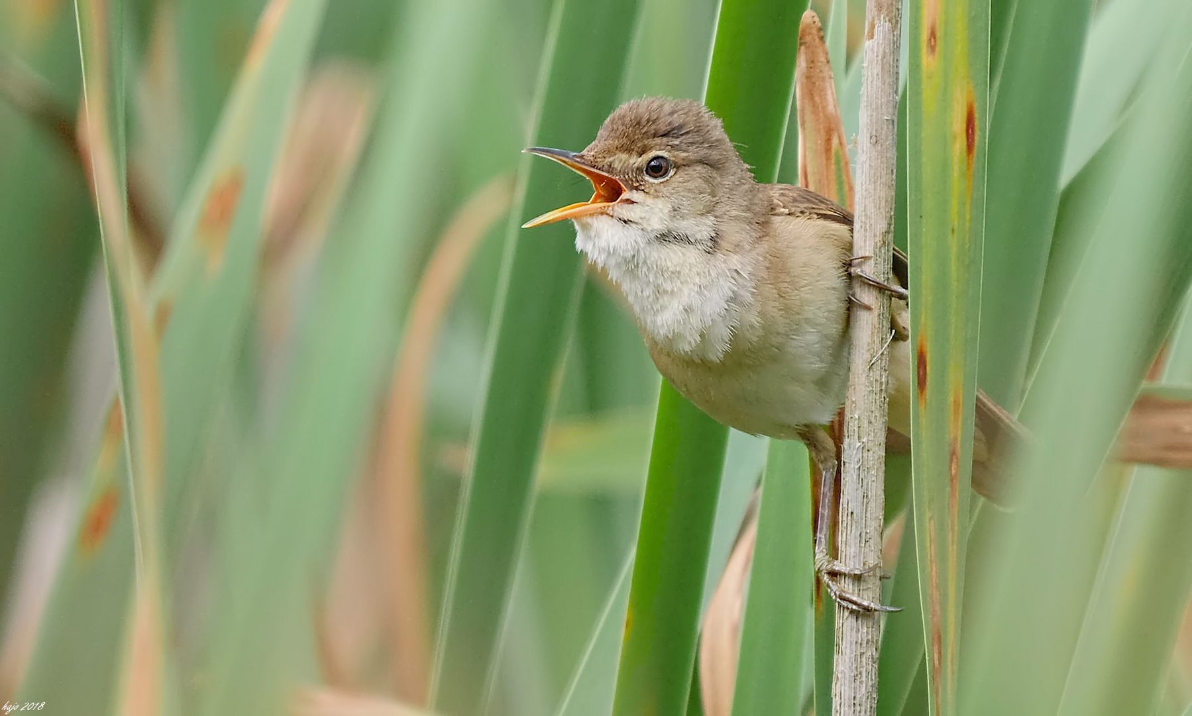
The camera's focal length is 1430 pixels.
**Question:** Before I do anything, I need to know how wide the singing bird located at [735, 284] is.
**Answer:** approx. 4.0 cm

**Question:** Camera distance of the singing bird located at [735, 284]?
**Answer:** approx. 23.9 cm

